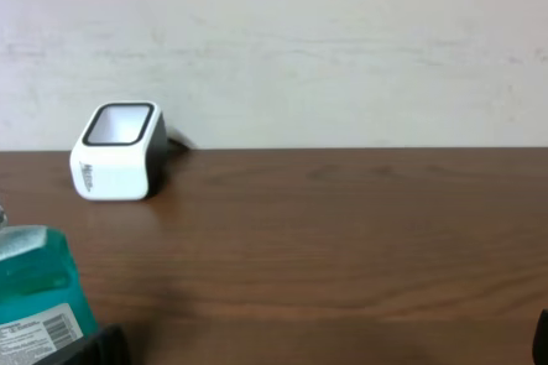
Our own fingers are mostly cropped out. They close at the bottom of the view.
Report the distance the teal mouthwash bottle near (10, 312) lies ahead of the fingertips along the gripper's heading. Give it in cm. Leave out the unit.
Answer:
7.7
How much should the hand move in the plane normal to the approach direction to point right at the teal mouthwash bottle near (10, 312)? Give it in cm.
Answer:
left by 14.7; down by 5.2
